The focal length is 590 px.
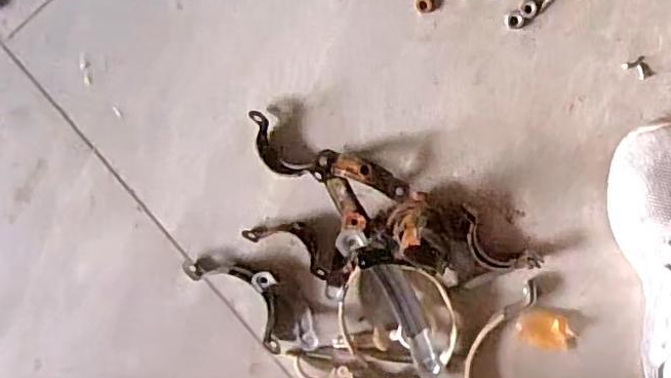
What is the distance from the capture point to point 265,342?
1.745 ft

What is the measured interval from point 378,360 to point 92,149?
1.021 feet

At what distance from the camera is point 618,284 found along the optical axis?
49.4 centimetres

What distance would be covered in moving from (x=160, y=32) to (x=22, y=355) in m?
0.319

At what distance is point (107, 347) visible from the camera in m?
0.570

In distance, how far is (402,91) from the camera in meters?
0.486

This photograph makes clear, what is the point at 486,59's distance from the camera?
0.467 meters

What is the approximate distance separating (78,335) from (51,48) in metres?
0.254

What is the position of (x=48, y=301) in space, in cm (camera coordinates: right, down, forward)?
(-24.6, 9.6, 55.3)

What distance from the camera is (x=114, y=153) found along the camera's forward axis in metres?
0.541

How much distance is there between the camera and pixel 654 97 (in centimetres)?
44.9

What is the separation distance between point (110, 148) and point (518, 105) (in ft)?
1.166

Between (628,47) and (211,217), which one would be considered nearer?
(628,47)

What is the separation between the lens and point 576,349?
50.8 cm

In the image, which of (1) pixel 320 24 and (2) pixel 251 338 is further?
(2) pixel 251 338

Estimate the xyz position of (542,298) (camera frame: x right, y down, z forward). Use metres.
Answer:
(0.181, 0.094, 0.496)

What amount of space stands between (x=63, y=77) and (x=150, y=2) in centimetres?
10.0

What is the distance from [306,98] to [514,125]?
17.7cm

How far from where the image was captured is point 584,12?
445 millimetres

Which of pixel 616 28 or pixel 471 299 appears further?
pixel 471 299

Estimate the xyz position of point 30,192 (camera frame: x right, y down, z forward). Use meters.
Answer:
(-0.261, 0.001, 0.550)
